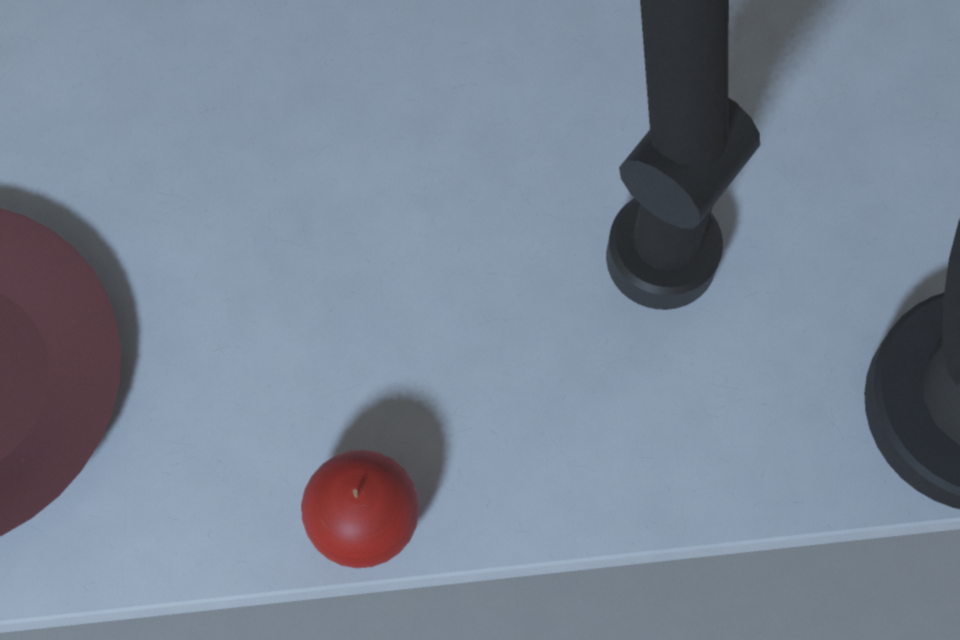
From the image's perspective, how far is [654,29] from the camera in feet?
2.60

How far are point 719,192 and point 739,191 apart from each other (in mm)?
185

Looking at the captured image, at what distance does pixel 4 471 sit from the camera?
3.346 ft

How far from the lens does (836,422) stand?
3.405ft

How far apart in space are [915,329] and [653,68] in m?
0.30

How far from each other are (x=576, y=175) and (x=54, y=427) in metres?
0.39

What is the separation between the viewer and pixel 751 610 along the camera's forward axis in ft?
5.98

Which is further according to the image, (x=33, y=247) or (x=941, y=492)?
(x=33, y=247)

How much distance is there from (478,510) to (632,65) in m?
0.34

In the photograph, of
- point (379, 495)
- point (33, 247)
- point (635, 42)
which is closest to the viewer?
point (379, 495)

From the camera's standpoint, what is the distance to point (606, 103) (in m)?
1.12

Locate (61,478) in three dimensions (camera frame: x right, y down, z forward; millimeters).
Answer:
(-265, 100, 1004)

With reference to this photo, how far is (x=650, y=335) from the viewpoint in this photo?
1059 mm

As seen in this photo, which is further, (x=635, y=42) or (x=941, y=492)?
(x=635, y=42)

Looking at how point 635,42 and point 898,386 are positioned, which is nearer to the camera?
point 898,386

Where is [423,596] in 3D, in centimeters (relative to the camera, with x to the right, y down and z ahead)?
(-6.5, 31.9, 182.9)

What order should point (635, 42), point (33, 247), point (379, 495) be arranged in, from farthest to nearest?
point (635, 42) > point (33, 247) > point (379, 495)

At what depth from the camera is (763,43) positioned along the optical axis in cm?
113.6

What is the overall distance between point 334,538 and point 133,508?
0.15 metres

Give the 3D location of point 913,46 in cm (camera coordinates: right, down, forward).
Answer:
(31.0, -19.6, 113.5)

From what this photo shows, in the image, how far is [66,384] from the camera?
103.9cm

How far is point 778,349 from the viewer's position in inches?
41.56

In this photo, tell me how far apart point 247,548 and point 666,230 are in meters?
0.33
